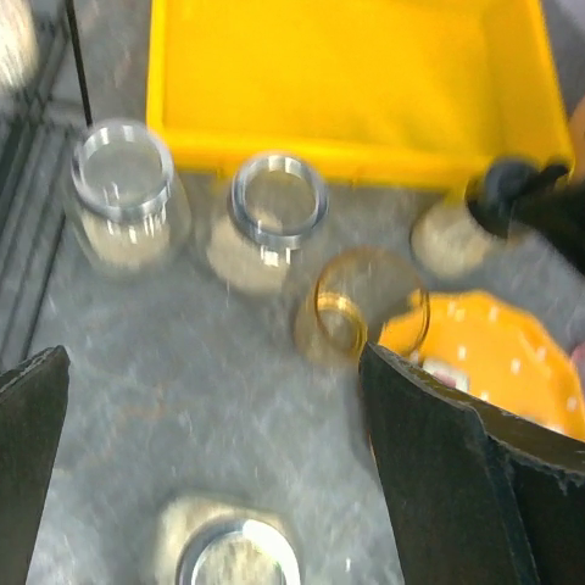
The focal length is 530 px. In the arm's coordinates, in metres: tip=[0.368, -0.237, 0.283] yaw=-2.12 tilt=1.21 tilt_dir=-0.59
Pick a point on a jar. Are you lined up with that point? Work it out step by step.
Jar: at (128, 212)
Going straight down, the gripper lands at: (172, 433)
Offset right in the picture: about -0.037 m
Offset up in the picture: about 0.129 m
Picture right, in the arm's axes = (cos(yaw), sin(yaw)) = (cos(-2.12), sin(-2.12)) = (-0.522, -0.853)
Picture up, in the arm's axes = (-sin(yaw), cos(yaw)) = (0.853, -0.522)
Move = offset right * picture right + offset up * picture up = -0.037 * (-0.522, -0.853) + 0.129 * (0.853, -0.522) = (0.129, -0.036) m
New position = tip + move = (0.368, -0.237) + (0.129, -0.036) = (0.497, -0.273) m
Distance to move = sqrt(0.129^2 + (-0.036)^2) = 0.134 m
Lined up (within 0.02 m)? 0.134 >= 0.02, so no
